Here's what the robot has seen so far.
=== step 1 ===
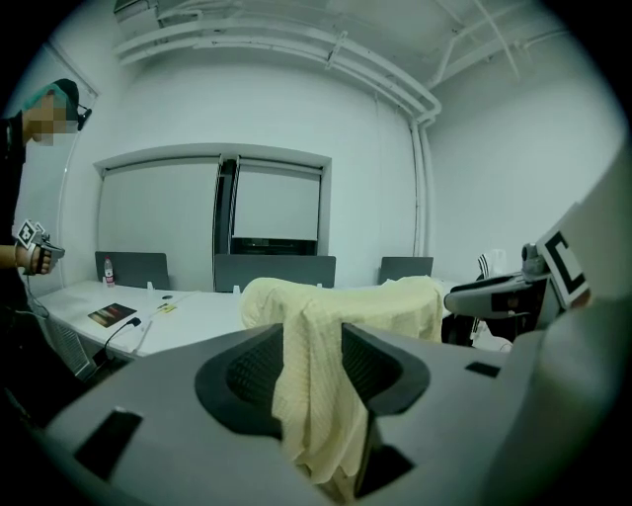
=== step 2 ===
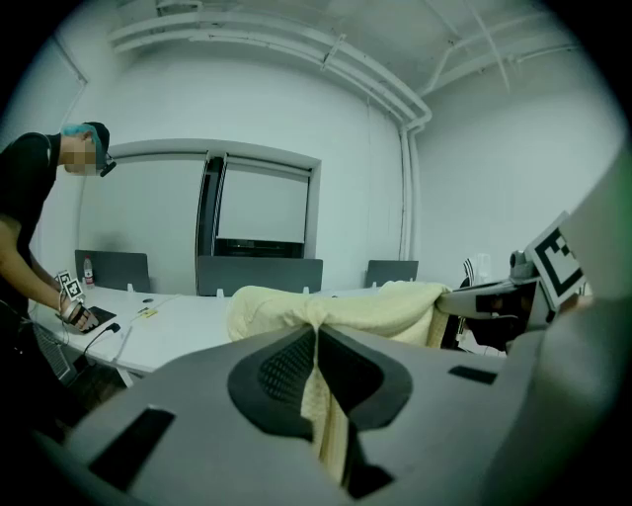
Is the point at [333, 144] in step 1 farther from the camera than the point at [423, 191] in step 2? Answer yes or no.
no
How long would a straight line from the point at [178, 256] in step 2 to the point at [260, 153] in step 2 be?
93.5 cm
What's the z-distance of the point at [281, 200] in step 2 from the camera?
113.6 cm
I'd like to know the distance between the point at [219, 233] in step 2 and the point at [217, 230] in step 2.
2.0 cm
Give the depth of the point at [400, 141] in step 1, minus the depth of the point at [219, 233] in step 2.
31.6 cm
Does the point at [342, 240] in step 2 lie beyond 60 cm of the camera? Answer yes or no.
yes
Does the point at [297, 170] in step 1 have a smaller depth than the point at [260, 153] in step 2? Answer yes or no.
no
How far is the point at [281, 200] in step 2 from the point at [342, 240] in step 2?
58.5 cm
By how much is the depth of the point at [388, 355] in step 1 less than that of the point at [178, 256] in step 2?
74.7 cm
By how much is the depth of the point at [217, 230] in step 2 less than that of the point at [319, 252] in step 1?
28.1 cm
